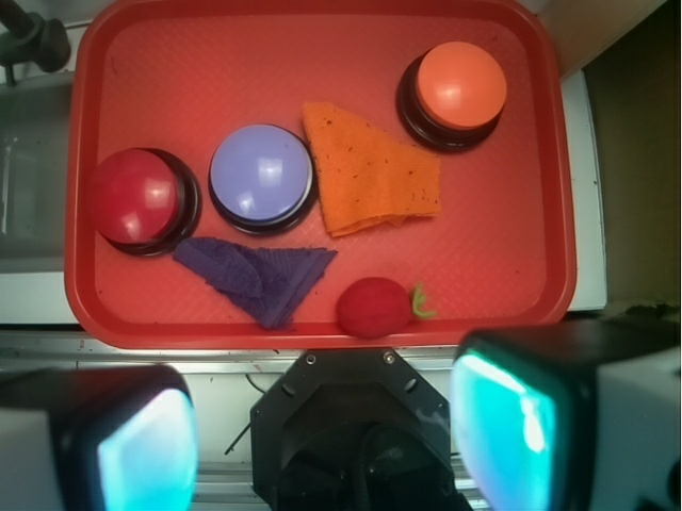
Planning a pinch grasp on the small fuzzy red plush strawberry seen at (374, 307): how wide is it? 54mm
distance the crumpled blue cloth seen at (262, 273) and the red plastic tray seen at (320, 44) 198mm
